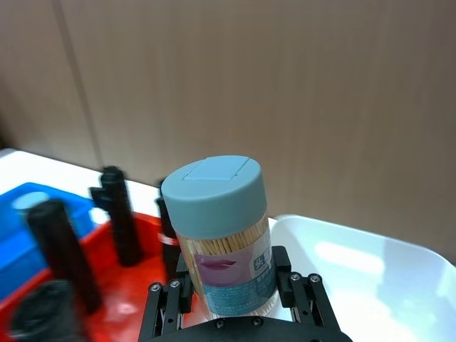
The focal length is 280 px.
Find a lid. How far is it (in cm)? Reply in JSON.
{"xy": [214, 196], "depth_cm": 10.9}
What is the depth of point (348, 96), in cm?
38.4
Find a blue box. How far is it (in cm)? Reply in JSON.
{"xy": [23, 260], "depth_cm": 37.5}
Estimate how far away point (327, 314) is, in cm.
12.5
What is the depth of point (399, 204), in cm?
42.4
